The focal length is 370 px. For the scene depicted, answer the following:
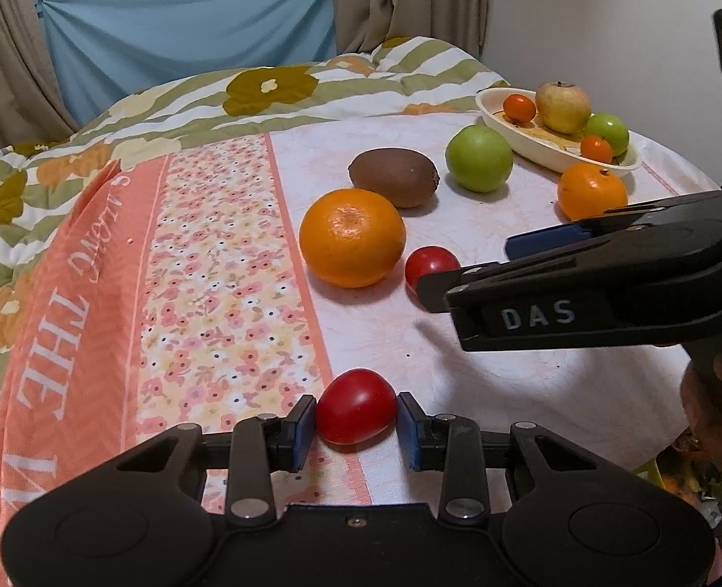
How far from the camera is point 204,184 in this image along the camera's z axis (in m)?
0.29

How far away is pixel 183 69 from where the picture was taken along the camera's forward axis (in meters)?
1.13

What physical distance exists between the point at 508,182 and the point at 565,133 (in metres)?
0.17

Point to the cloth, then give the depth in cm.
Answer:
[511, 386], 16.8 cm

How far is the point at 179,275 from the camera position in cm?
22.0

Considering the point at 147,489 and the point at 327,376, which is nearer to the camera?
the point at 147,489

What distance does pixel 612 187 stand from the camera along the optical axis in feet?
0.72

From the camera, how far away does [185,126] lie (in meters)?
0.78

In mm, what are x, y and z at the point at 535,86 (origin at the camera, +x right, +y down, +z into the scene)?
(653, -793, 1096)

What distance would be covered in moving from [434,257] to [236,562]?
17.2 cm

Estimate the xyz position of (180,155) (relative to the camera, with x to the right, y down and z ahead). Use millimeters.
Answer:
(-191, -151, 335)

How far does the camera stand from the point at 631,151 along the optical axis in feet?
1.00

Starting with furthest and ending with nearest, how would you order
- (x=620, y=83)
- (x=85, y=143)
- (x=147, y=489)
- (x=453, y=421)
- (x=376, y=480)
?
(x=85, y=143) > (x=620, y=83) > (x=376, y=480) > (x=453, y=421) > (x=147, y=489)

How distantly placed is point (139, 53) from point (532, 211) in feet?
4.99

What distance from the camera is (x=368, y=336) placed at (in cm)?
18.9

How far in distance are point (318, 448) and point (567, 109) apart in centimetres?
41.6

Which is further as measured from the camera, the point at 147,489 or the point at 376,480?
the point at 376,480

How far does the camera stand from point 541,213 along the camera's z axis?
26.2 cm

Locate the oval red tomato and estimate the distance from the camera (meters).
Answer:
(355, 405), 0.136 meters
